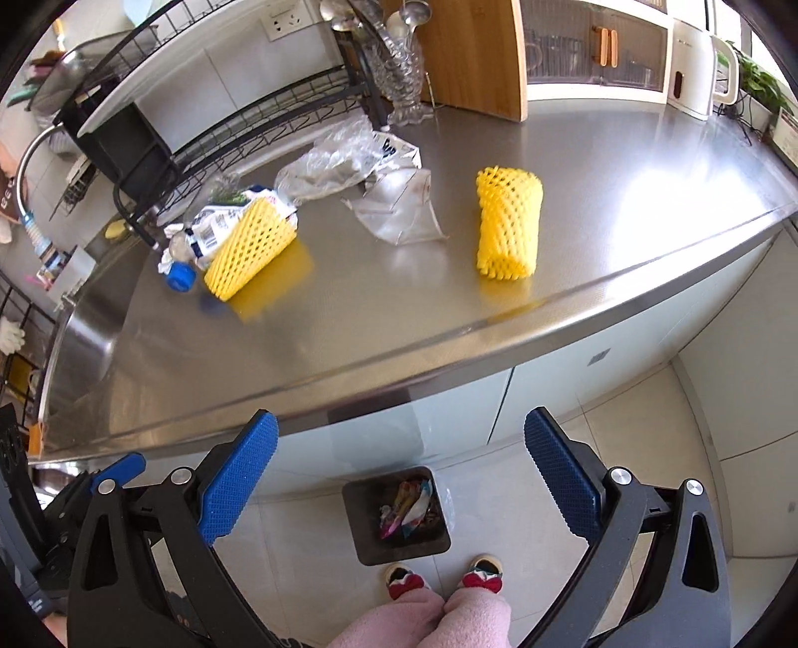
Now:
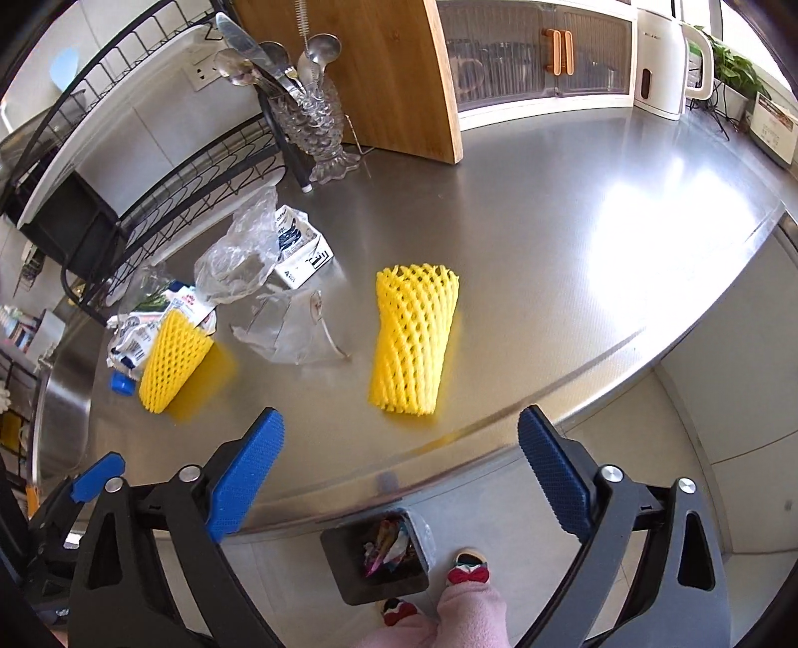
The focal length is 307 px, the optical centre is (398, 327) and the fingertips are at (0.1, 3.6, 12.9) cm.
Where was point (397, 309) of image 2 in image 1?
[498, 196]
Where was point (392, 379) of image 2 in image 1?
[498, 245]
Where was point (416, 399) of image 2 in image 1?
[518, 260]
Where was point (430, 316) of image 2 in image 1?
[524, 204]
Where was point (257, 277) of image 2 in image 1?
[350, 180]
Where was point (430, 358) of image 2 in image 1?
[527, 233]
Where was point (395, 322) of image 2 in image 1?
[497, 205]
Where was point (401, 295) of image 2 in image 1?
[501, 186]
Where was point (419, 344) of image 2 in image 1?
[518, 222]
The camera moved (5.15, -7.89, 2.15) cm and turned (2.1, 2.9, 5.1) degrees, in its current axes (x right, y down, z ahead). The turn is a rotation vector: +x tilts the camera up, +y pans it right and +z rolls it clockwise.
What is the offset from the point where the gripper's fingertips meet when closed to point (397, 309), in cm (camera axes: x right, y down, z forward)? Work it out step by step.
Match in image 1: (498, 196)
Lens distortion: too large to triangulate
Estimated depth: about 17.1 cm
Right of the camera = (x - centre x) * depth / focal length = (397 - 398) * 17.1 / 307 = -0.1 cm
Down from the camera = (y - centre y) * depth / focal length = (309 - 327) * 17.1 / 307 = -1.0 cm
From the fingertips = (right, down, depth) - fingertips = (-0.1, -1.0, 17.1) - (0.1, 3.6, 12.9) = (-0.2, -4.6, 4.2) cm
Between the fingers? no
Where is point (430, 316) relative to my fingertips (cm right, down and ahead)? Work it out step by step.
Match in image 1: (524, 204)
Lens distortion: too large to triangulate
Estimated depth: about 16.8 cm
Right of the camera = (x - centre x) * depth / focal length = (430 - 398) * 16.8 / 307 = 1.8 cm
Down from the camera = (y - centre y) * depth / focal length = (316 - 327) * 16.8 / 307 = -0.6 cm
From the fingertips = (right, down, depth) - fingertips = (1.8, -0.6, 16.8) - (0.1, 3.6, 12.9) = (1.7, -4.2, 3.9) cm
Between the fingers? no
